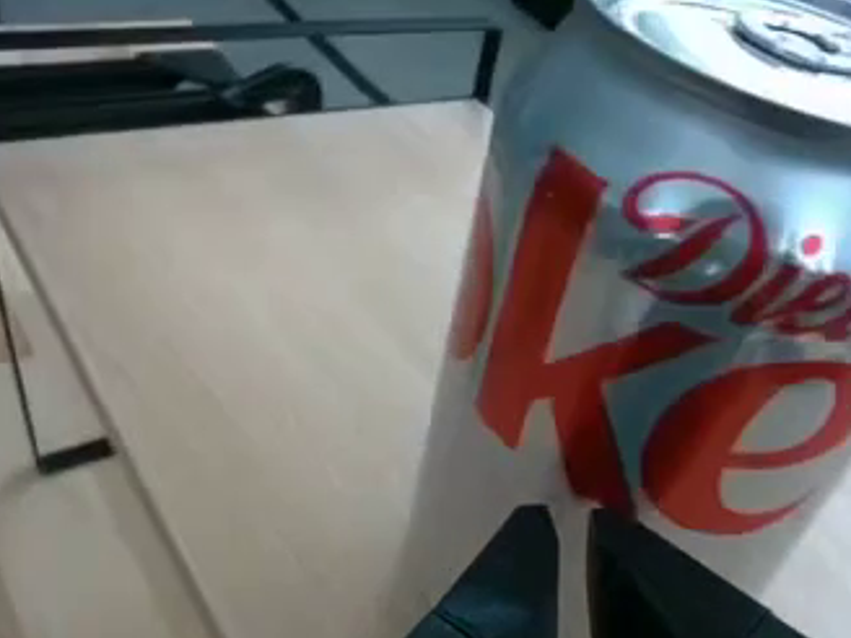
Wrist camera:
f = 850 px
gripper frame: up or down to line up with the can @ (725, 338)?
Up
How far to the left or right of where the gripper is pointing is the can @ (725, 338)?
Right by 0.6 in
